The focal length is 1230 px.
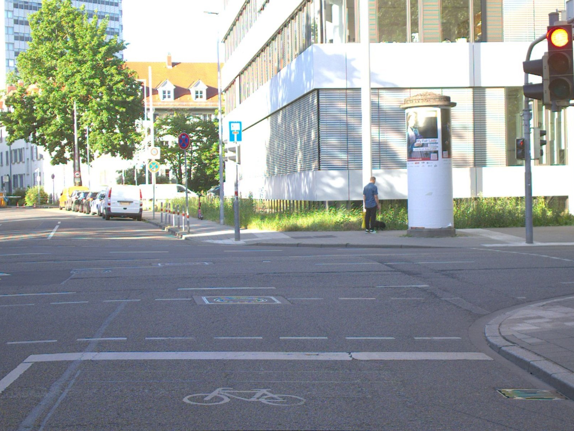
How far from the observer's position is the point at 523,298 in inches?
677

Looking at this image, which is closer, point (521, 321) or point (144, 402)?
point (144, 402)

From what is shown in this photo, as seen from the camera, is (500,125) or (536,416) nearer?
(536,416)

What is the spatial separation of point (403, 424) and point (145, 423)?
68.2 inches

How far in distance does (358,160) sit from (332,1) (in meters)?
6.09

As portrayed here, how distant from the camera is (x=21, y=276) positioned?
22.2m

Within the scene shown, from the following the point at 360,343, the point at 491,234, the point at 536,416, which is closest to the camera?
the point at 536,416

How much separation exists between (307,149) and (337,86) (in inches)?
269

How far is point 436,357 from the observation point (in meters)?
11.6

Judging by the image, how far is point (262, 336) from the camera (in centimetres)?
1306

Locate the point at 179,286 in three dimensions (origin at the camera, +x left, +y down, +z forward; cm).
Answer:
(166, 109, 1898)

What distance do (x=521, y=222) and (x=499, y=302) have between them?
79.2 feet

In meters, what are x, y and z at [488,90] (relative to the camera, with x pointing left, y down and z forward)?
(-7.81, -4.81, 47.72)

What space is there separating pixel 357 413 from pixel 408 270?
1381cm

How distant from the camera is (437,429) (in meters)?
8.12

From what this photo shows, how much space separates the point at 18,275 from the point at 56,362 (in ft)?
39.0

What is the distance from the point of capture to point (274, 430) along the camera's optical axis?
8.05m

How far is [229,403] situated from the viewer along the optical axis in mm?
9010

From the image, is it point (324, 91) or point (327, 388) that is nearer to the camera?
point (327, 388)

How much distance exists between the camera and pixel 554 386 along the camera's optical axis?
1014 centimetres

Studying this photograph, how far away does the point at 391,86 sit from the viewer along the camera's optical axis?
155ft

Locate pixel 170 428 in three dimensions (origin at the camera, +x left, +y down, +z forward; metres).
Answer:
(0.76, 1.39, 8.10)

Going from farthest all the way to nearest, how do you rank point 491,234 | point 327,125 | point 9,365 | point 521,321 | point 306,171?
point 306,171, point 327,125, point 491,234, point 521,321, point 9,365
